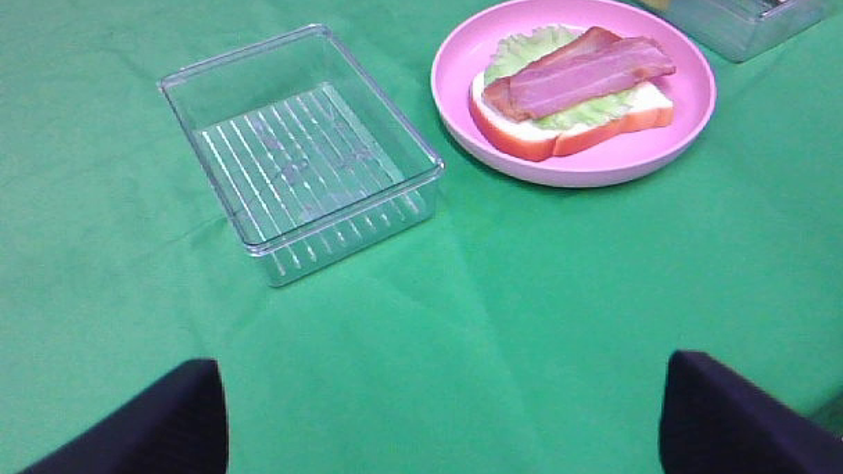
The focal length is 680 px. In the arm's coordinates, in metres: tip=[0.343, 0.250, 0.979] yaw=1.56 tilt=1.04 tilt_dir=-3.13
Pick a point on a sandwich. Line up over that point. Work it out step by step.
Sandwich: at (559, 90)
Going straight down, the gripper lands: below the image
Gap right in the image ≈ 0.084 m
Gap up in the image ≈ 0.341 m
Image right, in the arm's axes = (cos(yaw), sin(yaw)) = (cos(1.56), sin(1.56)) = (0.011, 1.000)
Image up, in the arm's axes = (-sin(yaw), cos(yaw)) = (-1.000, 0.011)
Move = gap right × image right + gap up × image up = 0.084 × (0.011, 1.000) + 0.341 × (-1.000, 0.011) = (-0.340, 0.088) m
Goal = tip + move = (0.343, 0.250) + (-0.340, 0.088) = (0.003, 0.338) m
Length of the move = √((-0.340)² + 0.088²) = 0.351 m
Already lined up (within 0.02 m)? 0.351 ≥ 0.02, so no
